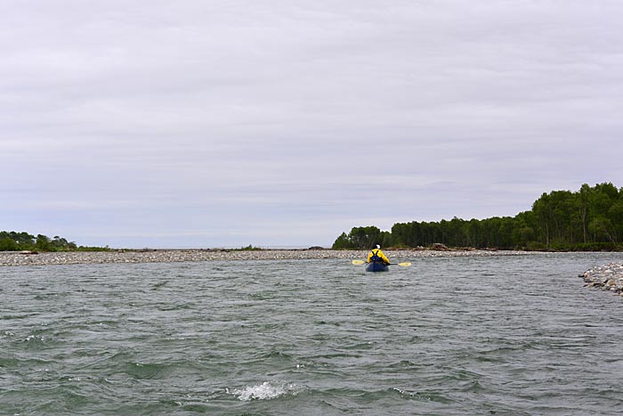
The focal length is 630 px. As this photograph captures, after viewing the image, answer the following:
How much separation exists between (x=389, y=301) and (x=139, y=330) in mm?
10579

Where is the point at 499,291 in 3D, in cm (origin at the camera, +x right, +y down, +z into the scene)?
(861, 383, 2892)

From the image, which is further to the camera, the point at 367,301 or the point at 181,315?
the point at 367,301

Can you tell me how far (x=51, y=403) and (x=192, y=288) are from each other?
21.3m

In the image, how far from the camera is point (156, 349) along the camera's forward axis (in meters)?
14.4

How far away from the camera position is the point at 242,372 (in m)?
12.1

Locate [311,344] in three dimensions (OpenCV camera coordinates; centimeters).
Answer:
(-1, 324, 1505)

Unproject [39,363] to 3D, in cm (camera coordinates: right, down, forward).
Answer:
(-563, 323, 1310)

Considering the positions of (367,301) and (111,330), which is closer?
(111,330)

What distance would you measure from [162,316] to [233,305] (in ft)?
12.6

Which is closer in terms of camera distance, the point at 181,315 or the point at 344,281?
the point at 181,315

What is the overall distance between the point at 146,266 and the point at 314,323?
3567cm

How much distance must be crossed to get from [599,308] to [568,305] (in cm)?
126

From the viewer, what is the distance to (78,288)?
101ft

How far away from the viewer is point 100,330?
1748 centimetres

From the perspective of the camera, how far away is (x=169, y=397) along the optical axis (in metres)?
10.4

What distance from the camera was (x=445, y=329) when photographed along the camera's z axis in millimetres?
17250

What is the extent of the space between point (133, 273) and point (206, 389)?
1327 inches

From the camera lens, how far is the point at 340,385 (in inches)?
436

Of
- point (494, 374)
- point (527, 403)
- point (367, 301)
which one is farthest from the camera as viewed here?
point (367, 301)

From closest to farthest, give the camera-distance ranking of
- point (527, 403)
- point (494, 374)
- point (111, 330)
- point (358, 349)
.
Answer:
point (527, 403), point (494, 374), point (358, 349), point (111, 330)

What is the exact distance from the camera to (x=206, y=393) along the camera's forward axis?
1063 cm

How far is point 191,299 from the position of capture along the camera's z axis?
83.9ft
